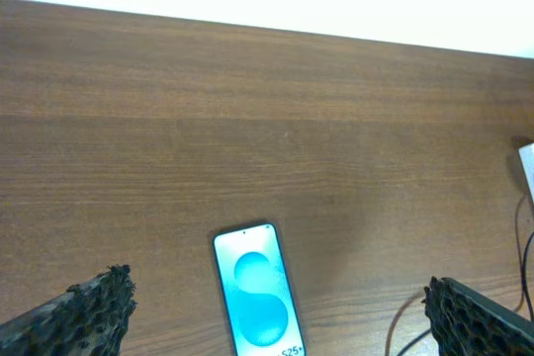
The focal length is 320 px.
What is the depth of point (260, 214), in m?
0.396
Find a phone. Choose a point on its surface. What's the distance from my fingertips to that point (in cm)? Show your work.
Where the fingertips would meet: at (281, 292), depth ≈ 9.5 cm
Phone: at (252, 273), depth ≈ 36.6 cm
Forward = object depth - fingertip depth = 36.6 - 9.5 = 27.1 cm
Right of the fingertips ≈ -3.6 cm
Down from the fingertips ≈ 7.4 cm
Distance = sqrt(forward^2 + right^2 + down^2) = sqrt(27.1^2 + (-3.6)^2 + 7.4^2) = 28.3 cm
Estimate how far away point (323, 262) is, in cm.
40.4
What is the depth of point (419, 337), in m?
0.415
